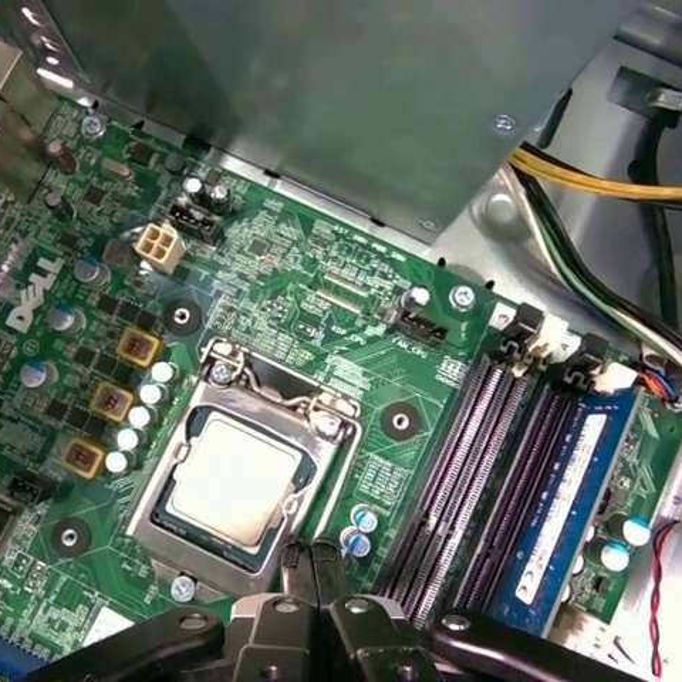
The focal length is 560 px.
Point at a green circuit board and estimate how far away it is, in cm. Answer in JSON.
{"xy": [297, 284], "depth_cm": 18.0}
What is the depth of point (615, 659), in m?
0.139
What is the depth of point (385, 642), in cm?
9.3
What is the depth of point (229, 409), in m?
0.169
